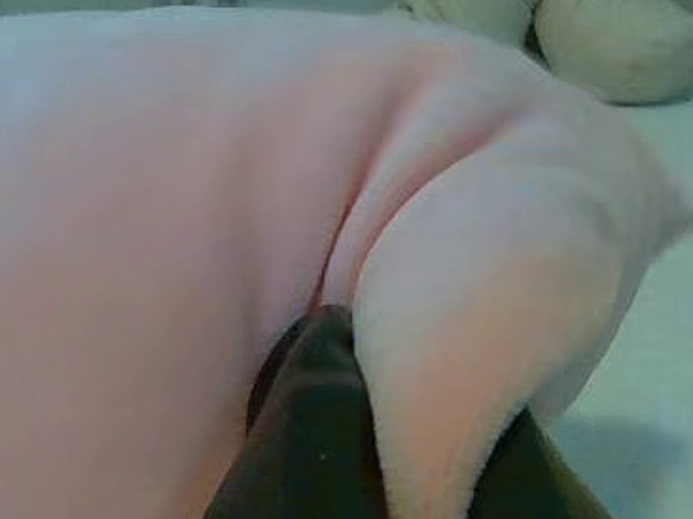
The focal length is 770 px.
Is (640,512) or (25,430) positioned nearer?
(25,430)

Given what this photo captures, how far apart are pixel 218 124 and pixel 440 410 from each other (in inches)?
2.84

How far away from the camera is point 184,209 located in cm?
11.0

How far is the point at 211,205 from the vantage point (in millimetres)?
111

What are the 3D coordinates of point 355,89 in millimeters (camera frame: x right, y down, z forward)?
(1, -28, 128)

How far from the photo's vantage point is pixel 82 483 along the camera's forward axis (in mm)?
77

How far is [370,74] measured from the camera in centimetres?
13.0

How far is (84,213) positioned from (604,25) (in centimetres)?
91.4

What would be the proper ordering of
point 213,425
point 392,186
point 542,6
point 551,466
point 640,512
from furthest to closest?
point 542,6, point 640,512, point 392,186, point 213,425, point 551,466

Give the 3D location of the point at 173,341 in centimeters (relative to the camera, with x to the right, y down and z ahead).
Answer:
(-2.1, 1.0, 9.4)

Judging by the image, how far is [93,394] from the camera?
84 millimetres

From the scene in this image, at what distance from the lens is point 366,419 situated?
0.066 m

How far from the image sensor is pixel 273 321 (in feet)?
0.331

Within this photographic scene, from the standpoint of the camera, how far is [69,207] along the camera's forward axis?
0.105 m

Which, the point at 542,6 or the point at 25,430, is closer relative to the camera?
the point at 25,430

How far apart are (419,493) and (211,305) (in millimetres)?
47

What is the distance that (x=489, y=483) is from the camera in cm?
6.1

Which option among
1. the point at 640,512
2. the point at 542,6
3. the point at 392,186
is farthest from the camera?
the point at 542,6

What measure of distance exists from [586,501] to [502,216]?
36 millimetres

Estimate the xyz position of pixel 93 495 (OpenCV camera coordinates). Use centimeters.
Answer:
(-2.6, 2.4, 7.7)

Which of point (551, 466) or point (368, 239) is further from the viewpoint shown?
point (368, 239)

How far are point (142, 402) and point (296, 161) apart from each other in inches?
1.86

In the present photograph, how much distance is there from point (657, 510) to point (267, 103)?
1.036 feet
